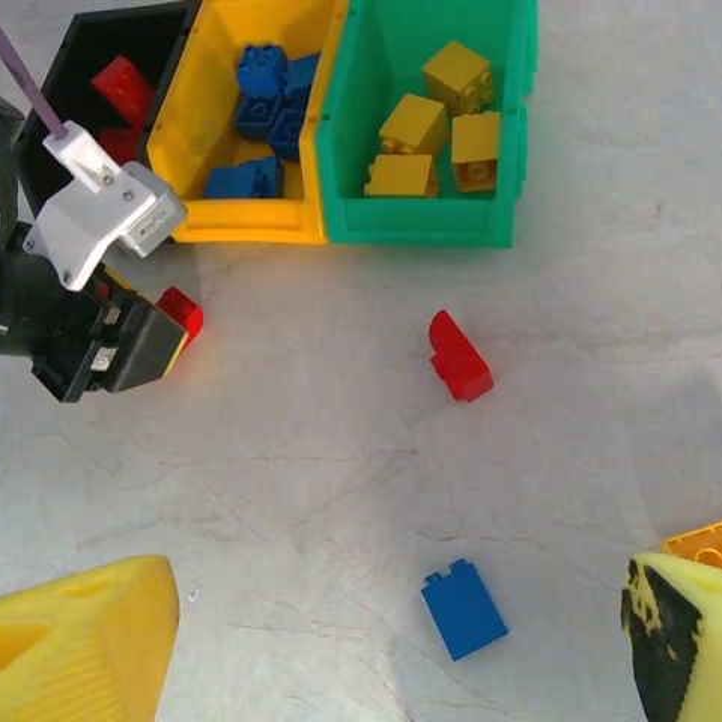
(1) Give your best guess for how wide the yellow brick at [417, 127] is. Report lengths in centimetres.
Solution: 4.4 cm.
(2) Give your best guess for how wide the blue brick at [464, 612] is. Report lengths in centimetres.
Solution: 3.1 cm.
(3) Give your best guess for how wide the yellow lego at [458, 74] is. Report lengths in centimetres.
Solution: 4.8 cm.
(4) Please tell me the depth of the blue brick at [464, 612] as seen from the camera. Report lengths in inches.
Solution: 11.9 in.
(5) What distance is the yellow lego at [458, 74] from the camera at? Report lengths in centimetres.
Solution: 40.8 cm.
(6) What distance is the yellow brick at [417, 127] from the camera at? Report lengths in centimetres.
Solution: 39.9 cm.
